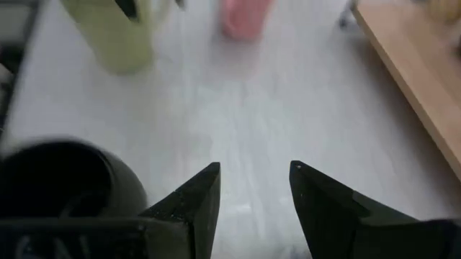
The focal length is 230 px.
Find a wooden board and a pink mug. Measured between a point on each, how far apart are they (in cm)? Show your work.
Wooden board: pixel (413, 42), depth ≈ 36.0 cm
Pink mug: pixel (243, 11), depth ≈ 32.6 cm
Difference in the image plane ≈ 26.9 cm
Depth difference = 36.0 − 32.6 = 3.4 cm
Total distance = √(difference in the image plane² + depth difference²) = √(26.9² + 3.4²) = 27.1 cm
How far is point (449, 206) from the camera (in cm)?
28.8
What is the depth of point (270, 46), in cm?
38.9
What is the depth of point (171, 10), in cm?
40.6
